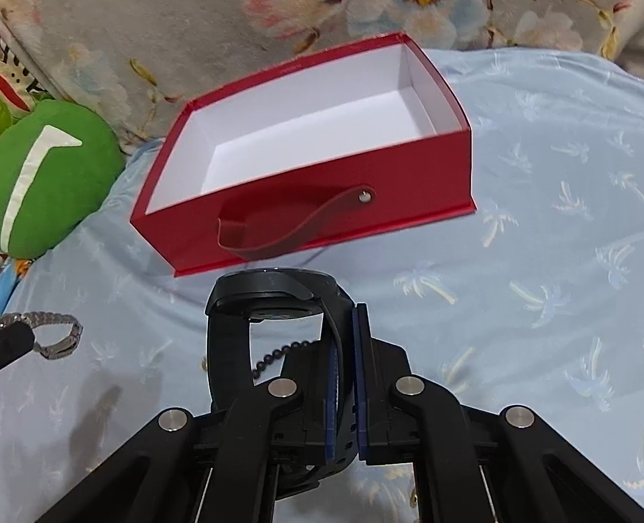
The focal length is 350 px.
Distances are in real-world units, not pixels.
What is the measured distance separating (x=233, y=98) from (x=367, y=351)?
0.47 meters

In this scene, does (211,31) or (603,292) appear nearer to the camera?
(603,292)

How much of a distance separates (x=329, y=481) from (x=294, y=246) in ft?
0.62

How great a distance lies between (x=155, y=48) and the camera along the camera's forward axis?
1.500 feet

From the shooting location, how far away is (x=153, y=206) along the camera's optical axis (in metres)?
0.35

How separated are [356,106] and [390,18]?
0.15m

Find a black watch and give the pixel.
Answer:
(263, 303)

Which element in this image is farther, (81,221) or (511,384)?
(81,221)

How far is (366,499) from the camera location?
0.607 ft

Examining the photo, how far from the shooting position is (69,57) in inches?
17.60

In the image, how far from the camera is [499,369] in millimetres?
214

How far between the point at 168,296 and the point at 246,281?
0.31m

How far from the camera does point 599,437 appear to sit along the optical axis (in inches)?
6.06

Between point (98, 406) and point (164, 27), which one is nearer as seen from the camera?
point (98, 406)

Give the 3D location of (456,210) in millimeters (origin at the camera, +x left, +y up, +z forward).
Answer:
(-126, 46, 311)

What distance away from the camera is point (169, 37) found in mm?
444

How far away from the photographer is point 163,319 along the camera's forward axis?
0.34 meters

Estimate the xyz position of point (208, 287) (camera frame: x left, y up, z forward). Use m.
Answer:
(0.116, -0.027, 0.350)
